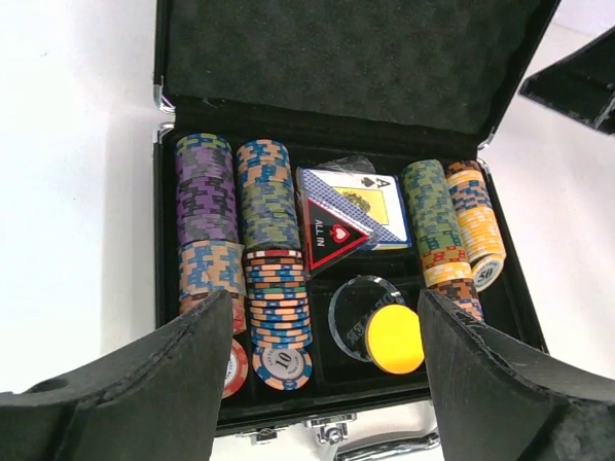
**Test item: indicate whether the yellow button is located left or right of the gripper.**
I'm going with right.

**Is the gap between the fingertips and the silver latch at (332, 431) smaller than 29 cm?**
Yes

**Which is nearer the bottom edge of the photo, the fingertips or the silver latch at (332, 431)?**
The silver latch at (332, 431) is nearer the bottom of the photo than the fingertips.

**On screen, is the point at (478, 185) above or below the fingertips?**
In the camera image, the point at (478, 185) is above the fingertips.

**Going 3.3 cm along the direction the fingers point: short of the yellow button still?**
Yes

